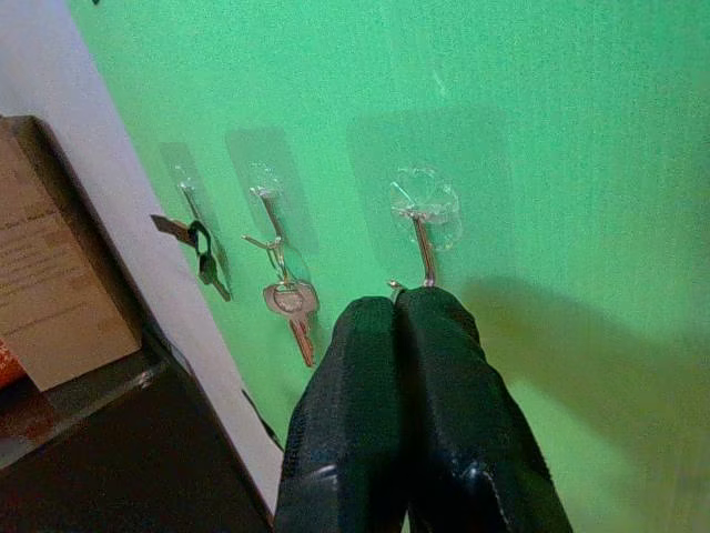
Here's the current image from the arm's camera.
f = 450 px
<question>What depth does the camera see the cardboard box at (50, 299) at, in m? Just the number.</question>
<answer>0.683</answer>
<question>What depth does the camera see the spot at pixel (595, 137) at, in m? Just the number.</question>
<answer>0.082</answer>
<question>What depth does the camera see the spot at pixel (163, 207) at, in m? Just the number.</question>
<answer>0.339</answer>
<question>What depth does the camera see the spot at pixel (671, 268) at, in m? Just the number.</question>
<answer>0.082</answer>
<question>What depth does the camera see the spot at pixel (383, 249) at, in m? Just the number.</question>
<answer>0.146</answer>
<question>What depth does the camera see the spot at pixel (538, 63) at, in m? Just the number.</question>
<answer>0.083</answer>
